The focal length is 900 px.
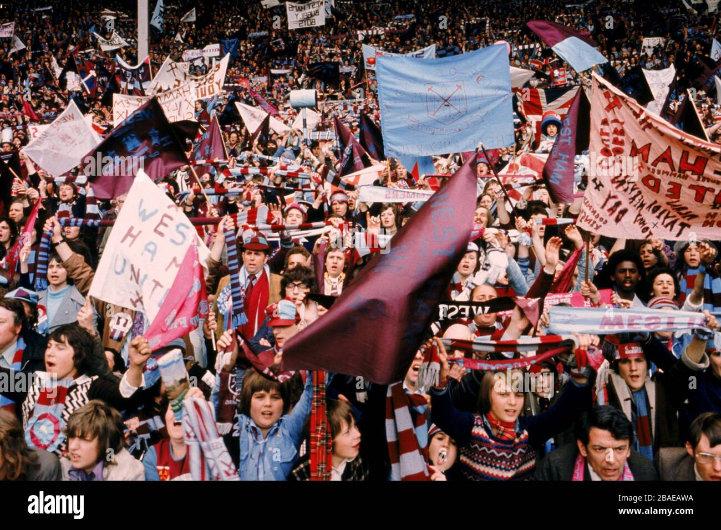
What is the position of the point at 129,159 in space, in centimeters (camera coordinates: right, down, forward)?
(-158, -72, 619)

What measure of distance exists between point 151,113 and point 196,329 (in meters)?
2.00

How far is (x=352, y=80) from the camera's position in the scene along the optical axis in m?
21.9

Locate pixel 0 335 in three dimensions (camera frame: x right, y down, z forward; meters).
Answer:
(-1.97, 0.38, 4.95)

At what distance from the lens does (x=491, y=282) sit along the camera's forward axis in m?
5.93

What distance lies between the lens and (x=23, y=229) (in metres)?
6.91

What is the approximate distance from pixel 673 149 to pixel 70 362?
3484 millimetres

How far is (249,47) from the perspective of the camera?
87.6ft

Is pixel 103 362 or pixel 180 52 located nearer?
pixel 103 362

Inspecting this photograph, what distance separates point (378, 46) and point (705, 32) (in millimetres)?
8513

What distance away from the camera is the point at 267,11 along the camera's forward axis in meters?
29.5

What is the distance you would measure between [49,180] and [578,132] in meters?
5.60

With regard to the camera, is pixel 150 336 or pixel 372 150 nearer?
pixel 150 336

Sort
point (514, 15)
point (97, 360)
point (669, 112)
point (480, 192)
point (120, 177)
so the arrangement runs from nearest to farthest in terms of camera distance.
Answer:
1. point (97, 360)
2. point (120, 177)
3. point (480, 192)
4. point (669, 112)
5. point (514, 15)

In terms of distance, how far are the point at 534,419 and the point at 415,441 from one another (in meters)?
0.56

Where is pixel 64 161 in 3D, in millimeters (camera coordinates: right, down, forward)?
(-2644, -924, 8062)

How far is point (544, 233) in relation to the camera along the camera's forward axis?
22.1 feet

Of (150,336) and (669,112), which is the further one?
(669,112)

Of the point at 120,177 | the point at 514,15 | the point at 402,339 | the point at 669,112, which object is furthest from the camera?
the point at 514,15

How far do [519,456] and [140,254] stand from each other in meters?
2.16

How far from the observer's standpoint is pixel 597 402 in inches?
178

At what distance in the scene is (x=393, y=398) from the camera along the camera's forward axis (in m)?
4.23

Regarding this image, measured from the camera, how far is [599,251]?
6.63 m
